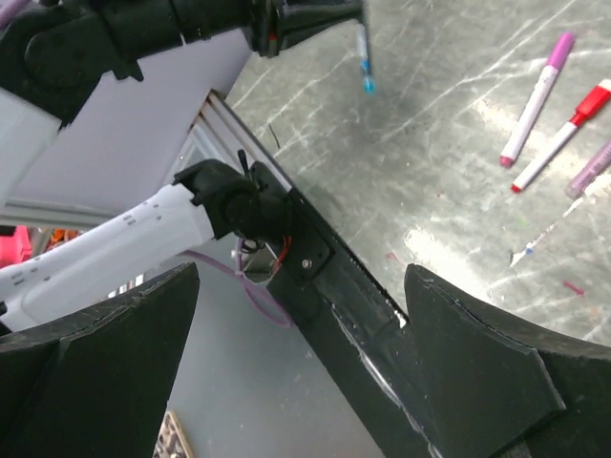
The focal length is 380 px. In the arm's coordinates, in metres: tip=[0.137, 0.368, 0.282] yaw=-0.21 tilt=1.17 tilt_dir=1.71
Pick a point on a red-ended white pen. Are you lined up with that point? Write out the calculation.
Red-ended white pen: pixel (569, 128)
Spot straight below the gripper: (491, 283)
Offset right in the image ≈ 0.075 m
Offset up in the image ≈ 0.132 m
Image right, in the arm's axes = (cos(yaw), sin(yaw)) = (cos(-0.21), sin(-0.21)) = (0.978, -0.208)
Image up, in the arm's axes = (-sin(yaw), cos(yaw)) = (0.208, 0.978)
Move = offset right * image right + offset up * image up = 0.075 * (0.978, -0.208) + 0.132 * (0.208, 0.978) = (0.101, 0.113) m
New position = tip + move = (0.137, 0.368) + (0.101, 0.113) = (0.238, 0.481) m
Distance to move = sqrt(0.101^2 + 0.113^2) = 0.152 m
Lined up (within 0.02 m)? 0.152 >= 0.02, so no
